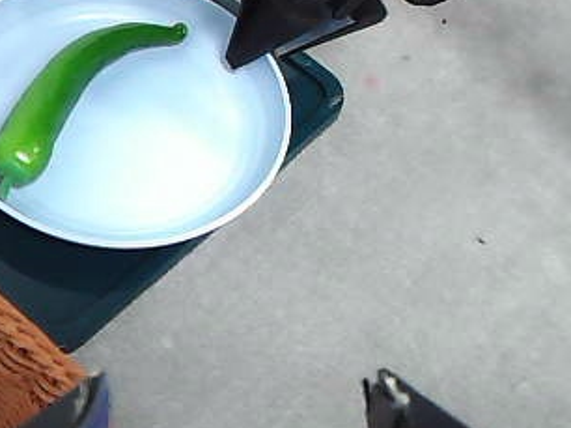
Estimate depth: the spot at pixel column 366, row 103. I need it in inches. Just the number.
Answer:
22.0
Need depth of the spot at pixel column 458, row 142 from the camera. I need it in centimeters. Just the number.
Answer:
55.6
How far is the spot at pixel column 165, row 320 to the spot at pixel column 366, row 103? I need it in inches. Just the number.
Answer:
8.2
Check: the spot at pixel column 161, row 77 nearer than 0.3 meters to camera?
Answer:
no
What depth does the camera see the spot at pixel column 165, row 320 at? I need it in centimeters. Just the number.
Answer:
44.1
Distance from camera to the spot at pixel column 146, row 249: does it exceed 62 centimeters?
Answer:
no
